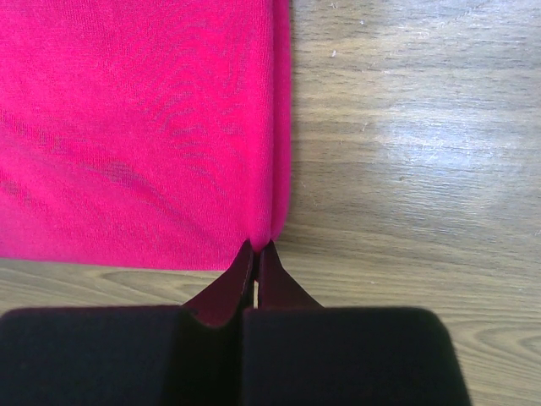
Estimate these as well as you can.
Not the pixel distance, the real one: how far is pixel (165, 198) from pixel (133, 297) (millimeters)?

78 mm.

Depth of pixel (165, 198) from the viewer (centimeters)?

14.6 cm.

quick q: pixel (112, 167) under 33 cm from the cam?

Yes.

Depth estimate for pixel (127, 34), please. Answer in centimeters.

11.3 cm.

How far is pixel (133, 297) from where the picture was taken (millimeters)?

190 mm.

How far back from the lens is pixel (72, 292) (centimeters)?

19.7 cm.

